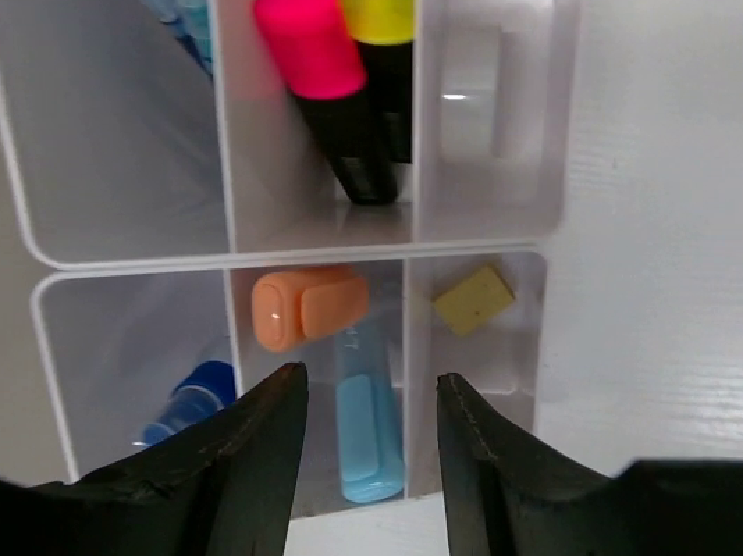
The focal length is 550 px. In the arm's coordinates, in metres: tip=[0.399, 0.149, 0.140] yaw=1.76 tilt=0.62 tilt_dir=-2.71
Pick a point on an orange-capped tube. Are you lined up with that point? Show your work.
Orange-capped tube: at (310, 309)
Going straight down, the gripper lands at: (390, 339)
Error right in the picture ≈ -0.024 m
Error up in the picture ≈ 0.012 m
Picture right, in the arm's axes = (cos(yaw), sin(yaw)) = (cos(1.76), sin(1.76)) = (-0.188, 0.982)
Picture up, in the arm's axes = (-sin(yaw), cos(yaw)) = (-0.982, -0.188)
Move = error right * picture right + error up * picture up = -0.024 * (-0.188, 0.982) + 0.012 * (-0.982, -0.188) = (-0.007, -0.026) m
Target = tip + move = (0.399, 0.149) + (-0.007, -0.026) = (0.392, 0.123) m
Length of the move = sqrt((-0.007)^2 + (-0.026)^2) = 0.027 m
Lined up (within 0.02 m)? 0.027 >= 0.02, so no
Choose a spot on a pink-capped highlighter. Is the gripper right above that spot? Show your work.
Pink-capped highlighter: at (310, 42)
Going straight down, the gripper lands at: (390, 339)
Error right in the picture ≈ -0.026 m
Error up in the picture ≈ 0.092 m
Picture right, in the arm's axes = (cos(yaw), sin(yaw)) = (cos(1.76), sin(1.76)) = (-0.188, 0.982)
Picture up, in the arm's axes = (-sin(yaw), cos(yaw)) = (-0.982, -0.188)
Move = error right * picture right + error up * picture up = -0.026 * (-0.188, 0.982) + 0.092 * (-0.982, -0.188) = (-0.085, -0.043) m
Target = tip + move = (0.399, 0.149) + (-0.085, -0.043) = (0.314, 0.106) m
Length of the move = sqrt((-0.085)^2 + (-0.043)^2) = 0.095 m
Lined up (within 0.02 m)? 0.095 >= 0.02, so no
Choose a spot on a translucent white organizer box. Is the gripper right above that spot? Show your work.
Translucent white organizer box: at (418, 188)
Going straight down, the gripper lands at: (390, 339)
Error right in the picture ≈ 0.008 m
Error up in the picture ≈ 0.049 m
Picture right, in the arm's axes = (cos(yaw), sin(yaw)) = (cos(1.76), sin(1.76)) = (-0.188, 0.982)
Picture up, in the arm's axes = (-sin(yaw), cos(yaw)) = (-0.982, -0.188)
Move = error right * picture right + error up * picture up = 0.008 * (-0.188, 0.982) + 0.049 * (-0.982, -0.188) = (-0.050, -0.001) m
Target = tip + move = (0.399, 0.149) + (-0.050, -0.001) = (0.349, 0.148) m
Length of the move = sqrt((-0.050)^2 + (-0.001)^2) = 0.050 m
Lined up (within 0.02 m)? 0.050 >= 0.02, so no
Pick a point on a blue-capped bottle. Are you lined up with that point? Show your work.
Blue-capped bottle: at (189, 398)
Going straight down, the gripper lands at: (390, 339)
Error right in the picture ≈ -0.062 m
Error up in the picture ≈ -0.017 m
Picture right, in the arm's axes = (cos(yaw), sin(yaw)) = (cos(1.76), sin(1.76)) = (-0.188, 0.982)
Picture up, in the arm's axes = (-sin(yaw), cos(yaw)) = (-0.982, -0.188)
Move = error right * picture right + error up * picture up = -0.062 * (-0.188, 0.982) + (-0.017) * (-0.982, -0.188) = (0.028, -0.058) m
Target = tip + move = (0.399, 0.149) + (0.028, -0.058) = (0.427, 0.091) m
Length of the move = sqrt(0.028^2 + (-0.058)^2) = 0.064 m
Lined up (within 0.02 m)? 0.064 >= 0.02, so no
